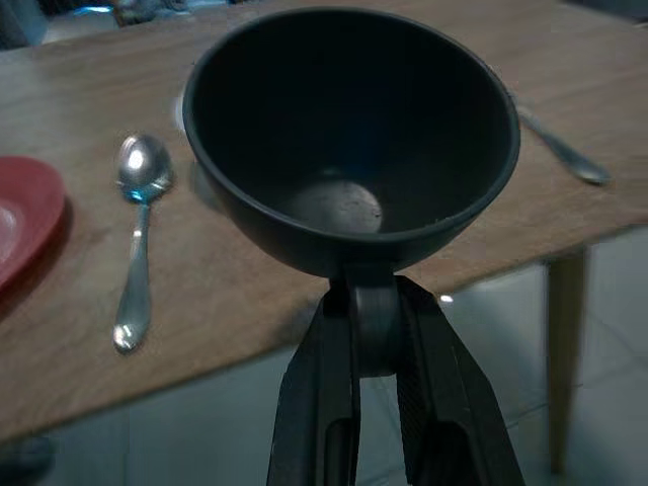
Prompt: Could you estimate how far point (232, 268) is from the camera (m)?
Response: 0.246 m.

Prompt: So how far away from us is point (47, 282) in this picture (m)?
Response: 0.250 m.

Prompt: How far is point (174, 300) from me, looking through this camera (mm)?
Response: 232 mm.

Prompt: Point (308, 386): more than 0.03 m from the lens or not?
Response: Yes.

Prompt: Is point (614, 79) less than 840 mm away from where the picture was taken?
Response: Yes.

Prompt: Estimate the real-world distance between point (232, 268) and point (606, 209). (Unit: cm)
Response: 23.5 cm.

